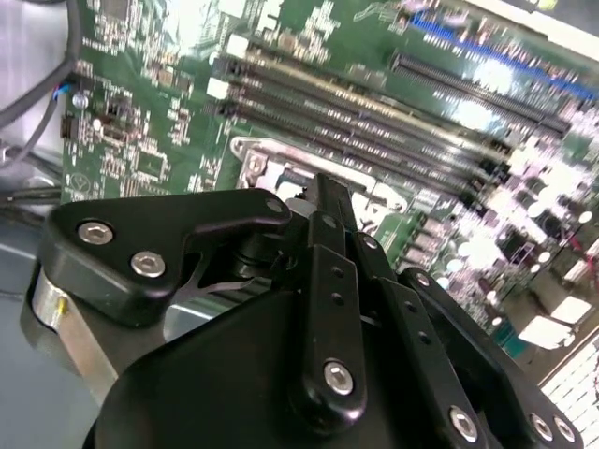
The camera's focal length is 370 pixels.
If I drew a straight line from the point at (x=508, y=362) to the point at (x=262, y=281), how long would it be?
Options: 126 mm | 69 mm
69 mm
Who's farther from the camera here, the point at (x=262, y=281) or the point at (x=192, y=43)?
Options: the point at (x=192, y=43) | the point at (x=262, y=281)
the point at (x=192, y=43)
How long would a straight line from the point at (x=42, y=322) to the point at (x=357, y=363) be?
Options: 64 mm | 104 mm
64 mm
The point at (x=357, y=363) and the point at (x=400, y=225): which one is nearer to the camera?
Options: the point at (x=357, y=363) | the point at (x=400, y=225)
the point at (x=357, y=363)
Is the point at (x=42, y=322) at less than 50 mm from the camera?
Options: Yes | No
No
What depth does the camera see the point at (x=228, y=225) at?
Options: 198 mm | 869 mm | 415 mm | 95 mm
95 mm
Find the depth of the point at (x=508, y=362).
Options: 95 mm | 146 mm
95 mm
